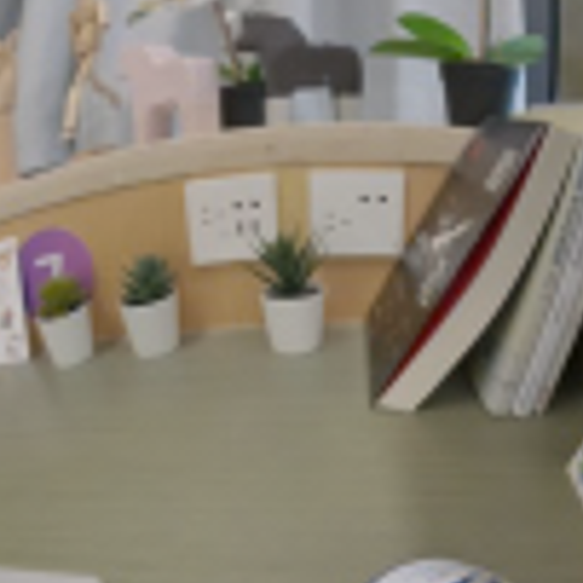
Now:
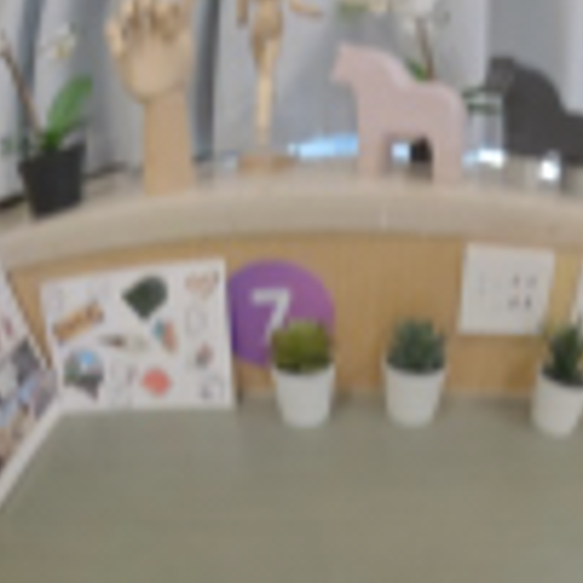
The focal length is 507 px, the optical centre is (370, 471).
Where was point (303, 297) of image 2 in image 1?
[70, 257]
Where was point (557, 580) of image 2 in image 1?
[186, 476]
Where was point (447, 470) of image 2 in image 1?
[151, 389]
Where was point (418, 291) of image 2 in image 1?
[155, 233]
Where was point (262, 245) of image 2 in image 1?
[39, 218]
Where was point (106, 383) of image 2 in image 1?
out of view
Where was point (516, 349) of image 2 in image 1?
[260, 276]
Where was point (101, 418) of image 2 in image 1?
out of view
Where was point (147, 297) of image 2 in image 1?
out of view
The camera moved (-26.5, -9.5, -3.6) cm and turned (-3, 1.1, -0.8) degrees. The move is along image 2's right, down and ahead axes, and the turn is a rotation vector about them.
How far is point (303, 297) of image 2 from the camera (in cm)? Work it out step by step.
Same point in image 1: (70, 257)
Lens distortion: too large to triangulate
Estimated depth ≈ 45.2 cm
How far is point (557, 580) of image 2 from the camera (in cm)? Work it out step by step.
Same point in image 1: (186, 476)
Lens distortion: too large to triangulate
Estimated depth ≈ 35.0 cm
